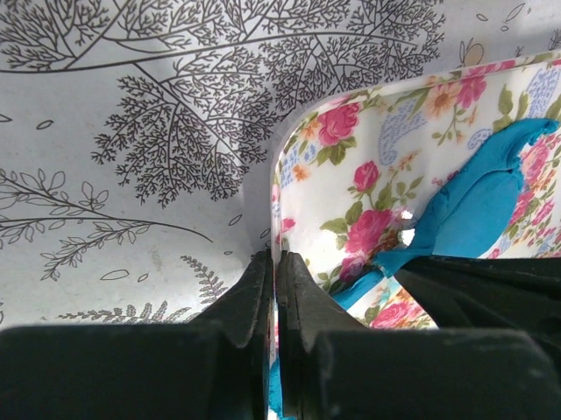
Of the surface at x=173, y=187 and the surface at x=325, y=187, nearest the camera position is the surface at x=173, y=187.
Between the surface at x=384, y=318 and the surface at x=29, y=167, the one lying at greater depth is the surface at x=384, y=318.
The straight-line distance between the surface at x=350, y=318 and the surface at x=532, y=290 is 3.9 in.
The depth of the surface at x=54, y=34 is 3.3 in.
